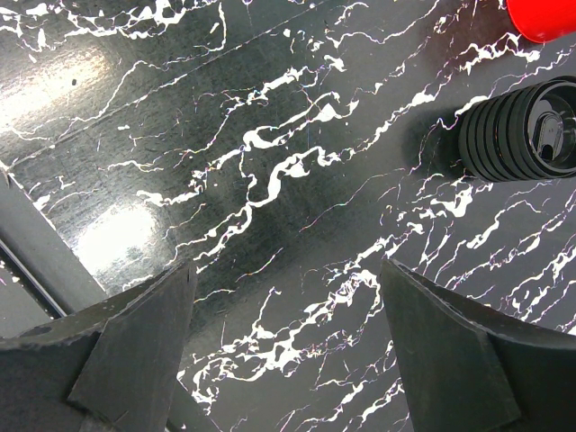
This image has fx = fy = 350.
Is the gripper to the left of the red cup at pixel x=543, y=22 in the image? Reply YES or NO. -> YES
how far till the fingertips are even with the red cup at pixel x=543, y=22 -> I'd say 32.1 centimeters.
